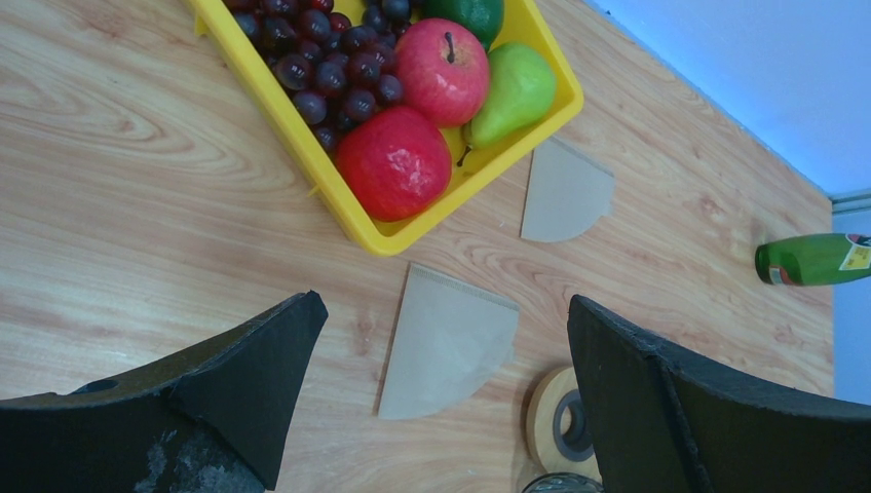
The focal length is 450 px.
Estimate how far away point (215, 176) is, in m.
0.290
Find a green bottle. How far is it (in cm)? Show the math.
Pixel: (815, 259)
Edges: (813, 235), (813, 285)
Apparent size = 285 - 235 = 50 px
Actual size ≈ 6.4 cm
Distance = focal length × actual size / apparent size = 450 × 6.4 / 50 = 57.6 cm
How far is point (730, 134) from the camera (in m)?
0.634
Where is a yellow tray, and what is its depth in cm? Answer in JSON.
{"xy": [385, 238], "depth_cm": 27.8}
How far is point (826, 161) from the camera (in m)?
0.710
